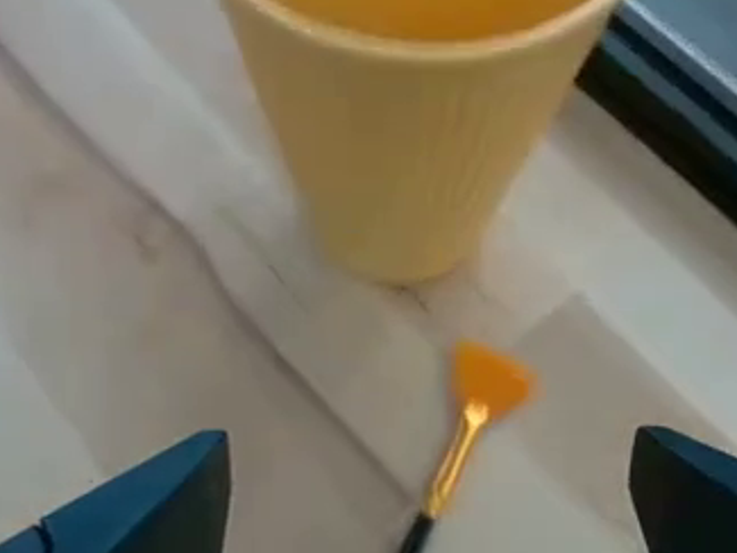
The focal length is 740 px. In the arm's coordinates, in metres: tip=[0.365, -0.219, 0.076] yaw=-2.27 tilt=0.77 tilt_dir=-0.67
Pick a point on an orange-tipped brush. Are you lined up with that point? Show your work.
Orange-tipped brush: at (490, 379)
Where the gripper would land, going straight down: (431, 544)
Error right in the picture ≈ 0.017 m
Error up in the picture ≈ 0.043 m
Picture right, in the arm's axes = (cos(yaw), sin(yaw)) = (cos(-2.27), sin(-2.27)) = (-0.644, -0.765)
Picture up, in the arm's axes = (-sin(yaw), cos(yaw)) = (0.765, -0.644)
Move = error right * picture right + error up * picture up = 0.017 * (-0.644, -0.765) + 0.043 * (0.765, -0.644) = (0.022, -0.041) m
Goal = tip + move = (0.365, -0.219) + (0.022, -0.041) = (0.387, -0.260) m
Length of the move = sqrt(0.022^2 + (-0.041)^2) = 0.047 m
Lined up (within 0.02 m)? 0.047 >= 0.02, so no
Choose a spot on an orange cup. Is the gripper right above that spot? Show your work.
Orange cup: at (445, 55)
Where the gripper would land, going straight down: (431, 544)
Error right in the picture ≈ 0.000 m
Error up in the picture ≈ 0.057 m
Picture right, in the arm's axes = (cos(yaw), sin(yaw)) = (cos(-2.27), sin(-2.27)) = (-0.644, -0.765)
Picture up, in the arm's axes = (-sin(yaw), cos(yaw)) = (0.765, -0.644)
Move = error right * picture right + error up * picture up = 0.000 * (-0.644, -0.765) + 0.057 * (0.765, -0.644) = (0.044, -0.037) m
Goal = tip + move = (0.365, -0.219) + (0.044, -0.037) = (0.409, -0.256) m
Length of the move = sqrt(0.044^2 + (-0.037)^2) = 0.057 m
Lined up (within 0.02 m)? 0.057 >= 0.02, so no
